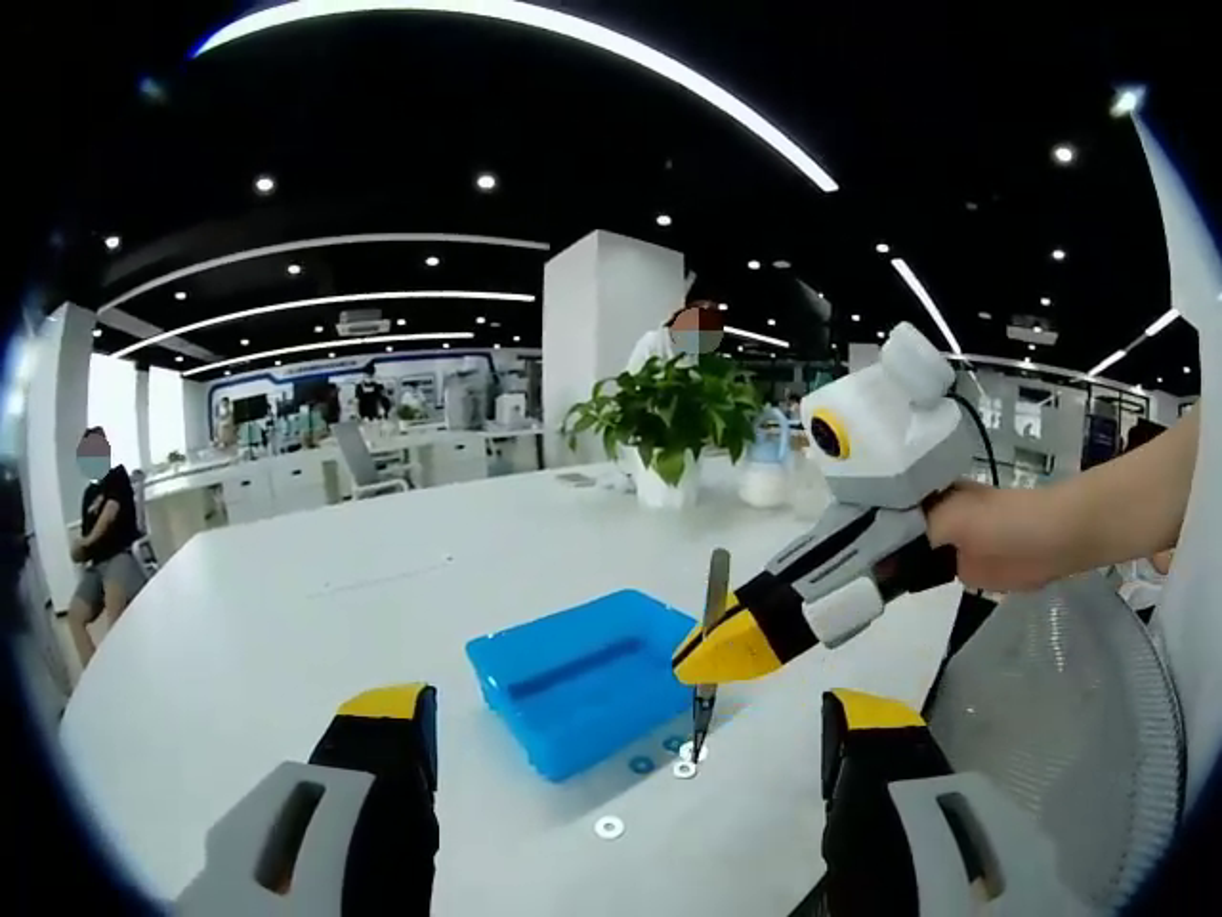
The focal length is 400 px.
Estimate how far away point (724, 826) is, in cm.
17.4
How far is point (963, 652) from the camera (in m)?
0.260
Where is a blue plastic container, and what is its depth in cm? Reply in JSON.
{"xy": [579, 679], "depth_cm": 31.5}
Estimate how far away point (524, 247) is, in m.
3.256
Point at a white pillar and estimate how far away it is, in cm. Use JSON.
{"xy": [613, 287], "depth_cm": 288.2}
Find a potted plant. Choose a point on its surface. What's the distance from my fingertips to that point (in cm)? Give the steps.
Where the fingertips would meet: at (644, 686), depth ≈ 11.6 cm
Potted plant: at (655, 415), depth ≈ 73.8 cm
Ahead = object depth - fingertip depth = 73.8 - 11.6 = 62.2 cm
Right of the fingertips ≈ 3.9 cm
Down from the fingertips ≈ -21.3 cm
Total distance = √(ahead² + right² + down²) = √(62.2² + 3.9² + (-21.3)²) = 65.9 cm
